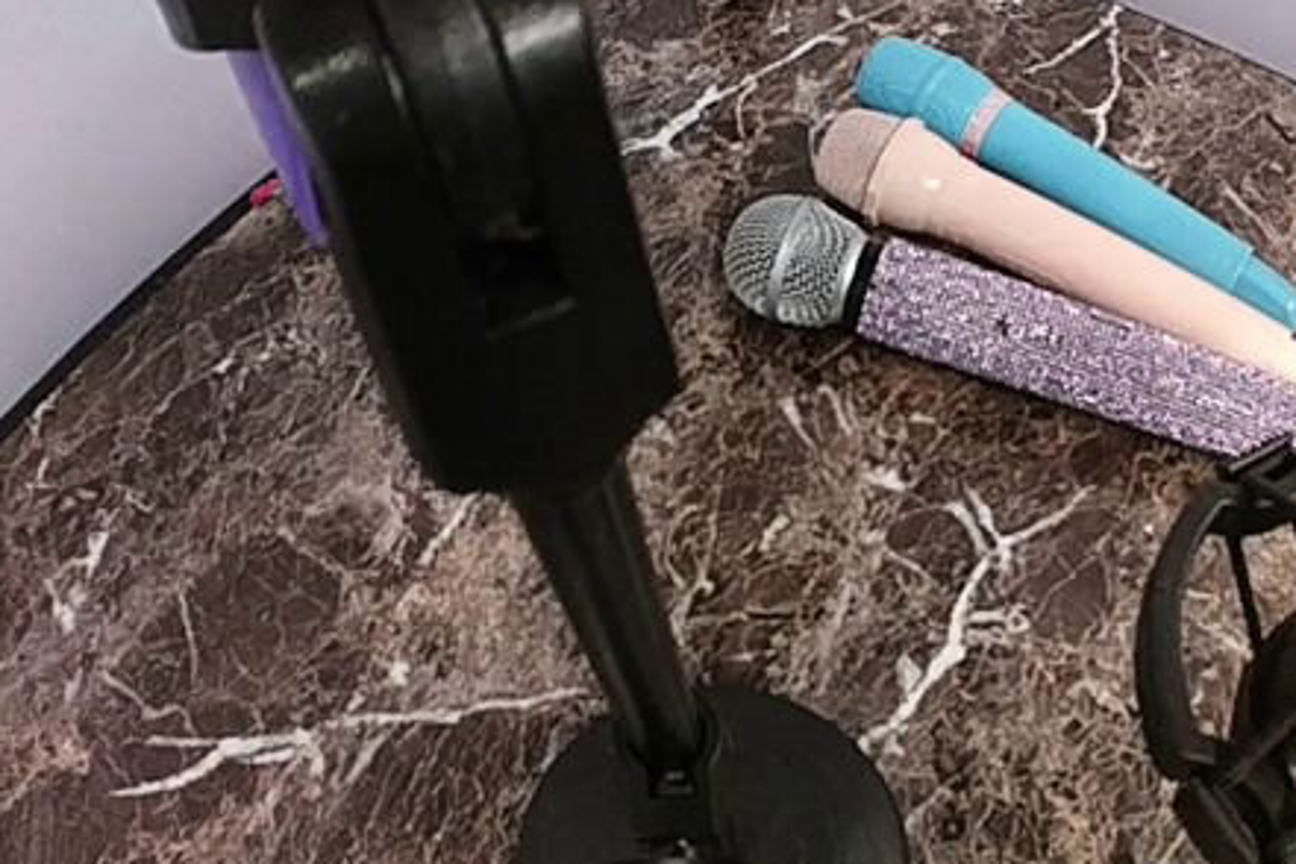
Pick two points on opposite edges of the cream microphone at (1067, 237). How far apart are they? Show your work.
True span ≈ 19.7 cm
Edge pixels: (824, 143), (1259, 312)
Span in the image = √((1259 − 824)² + (312 − 143)²) = 467 px
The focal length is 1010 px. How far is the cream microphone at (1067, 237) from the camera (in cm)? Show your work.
Distance = focal length × true span / span in the image = 1010 × 19.7 / 467 = 42.6 cm
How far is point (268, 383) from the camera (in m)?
0.372
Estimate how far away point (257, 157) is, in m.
0.463
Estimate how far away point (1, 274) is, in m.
0.346
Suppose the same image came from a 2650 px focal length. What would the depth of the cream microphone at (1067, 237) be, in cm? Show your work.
Distance = focal length × true span / span in the image = 2650 × 19.7 / 467 = 111.8 cm
